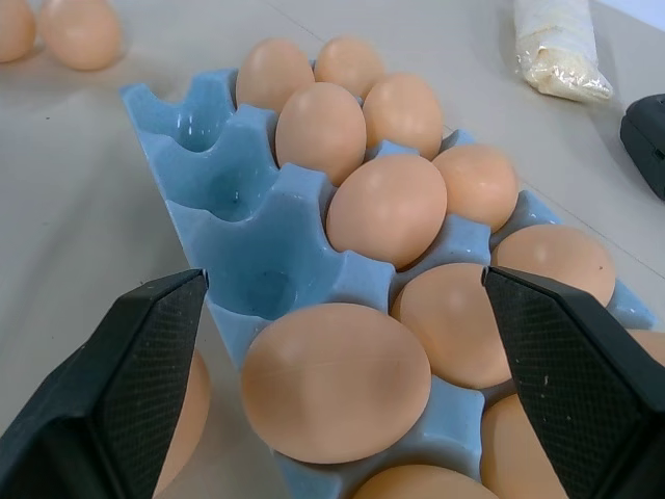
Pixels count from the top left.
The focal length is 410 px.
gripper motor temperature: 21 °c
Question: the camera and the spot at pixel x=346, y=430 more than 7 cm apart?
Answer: Yes

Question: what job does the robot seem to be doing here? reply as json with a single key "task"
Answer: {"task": "placing eggs into a tray"}

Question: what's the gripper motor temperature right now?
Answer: 21 °c

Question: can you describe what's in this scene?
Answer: a blue egg tray sits on a pale surface, partly filled with brown eggs, with a few cups still empty. some more eggs lie outside the tray on the left, and there's a clear plastic-wrapped item and a dark object toward the upper right. two black gripper fingers reach in from the bottom corners.

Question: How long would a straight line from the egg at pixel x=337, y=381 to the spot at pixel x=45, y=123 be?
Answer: approx 20.1 cm

